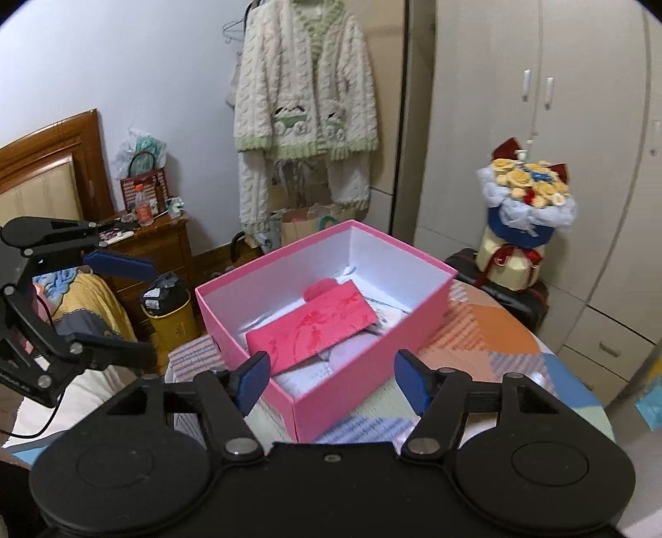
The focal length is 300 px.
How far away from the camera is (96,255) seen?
16.8 cm

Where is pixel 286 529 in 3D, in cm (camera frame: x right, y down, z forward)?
(-0.7, 3.7, 3.6)

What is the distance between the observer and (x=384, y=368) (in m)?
0.35

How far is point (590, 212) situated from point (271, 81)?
42.02 inches

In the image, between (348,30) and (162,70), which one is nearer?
(348,30)

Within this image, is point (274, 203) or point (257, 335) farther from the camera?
point (274, 203)

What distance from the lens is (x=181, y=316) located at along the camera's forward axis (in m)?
1.14

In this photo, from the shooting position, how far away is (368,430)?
0.33 meters

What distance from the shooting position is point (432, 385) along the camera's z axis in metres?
0.10

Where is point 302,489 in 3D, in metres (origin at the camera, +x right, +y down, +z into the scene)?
(-0.005, 0.035, 0.046)

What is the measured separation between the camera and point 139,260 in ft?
0.63

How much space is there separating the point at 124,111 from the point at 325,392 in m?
1.50

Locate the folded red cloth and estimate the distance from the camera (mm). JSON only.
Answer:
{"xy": [314, 327], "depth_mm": 409}

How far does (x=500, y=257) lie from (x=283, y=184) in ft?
3.95

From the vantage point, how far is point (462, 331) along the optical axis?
1.519 feet

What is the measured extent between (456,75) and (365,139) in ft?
1.43

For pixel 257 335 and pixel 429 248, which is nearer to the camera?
pixel 257 335

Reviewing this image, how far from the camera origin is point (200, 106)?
4.027 ft

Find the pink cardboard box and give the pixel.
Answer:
(331, 372)
